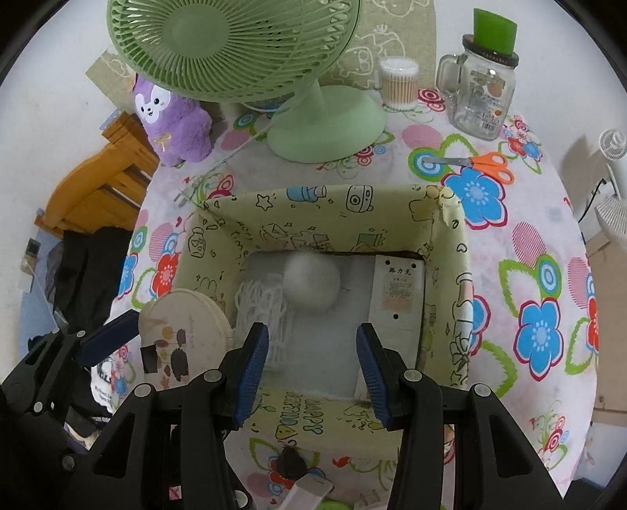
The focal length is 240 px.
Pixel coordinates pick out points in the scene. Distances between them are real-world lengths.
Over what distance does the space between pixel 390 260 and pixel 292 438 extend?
155mm

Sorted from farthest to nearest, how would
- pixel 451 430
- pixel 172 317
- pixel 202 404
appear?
pixel 172 317 → pixel 451 430 → pixel 202 404

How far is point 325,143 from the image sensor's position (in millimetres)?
282

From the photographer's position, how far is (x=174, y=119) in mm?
281

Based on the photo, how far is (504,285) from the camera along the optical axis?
18.6 centimetres

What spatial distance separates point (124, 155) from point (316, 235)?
0.52 m

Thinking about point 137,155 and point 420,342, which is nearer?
point 420,342

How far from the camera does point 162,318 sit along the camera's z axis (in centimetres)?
12.6

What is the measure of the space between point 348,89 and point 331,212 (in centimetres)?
27.8

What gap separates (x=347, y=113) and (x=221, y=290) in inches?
10.80

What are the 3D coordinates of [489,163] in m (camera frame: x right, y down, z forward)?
(0.231, -0.137, 0.228)

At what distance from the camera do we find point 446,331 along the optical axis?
4.78 inches

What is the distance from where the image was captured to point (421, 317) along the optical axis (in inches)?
7.03

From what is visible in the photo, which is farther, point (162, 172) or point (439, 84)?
point (162, 172)

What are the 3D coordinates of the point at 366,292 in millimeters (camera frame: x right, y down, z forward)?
(50, 22, 215)

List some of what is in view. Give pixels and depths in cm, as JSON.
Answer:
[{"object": "patterned box", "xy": [450, 282], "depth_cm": 12.6}]

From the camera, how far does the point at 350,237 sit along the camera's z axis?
7.46 inches

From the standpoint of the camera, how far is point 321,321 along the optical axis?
0.716ft
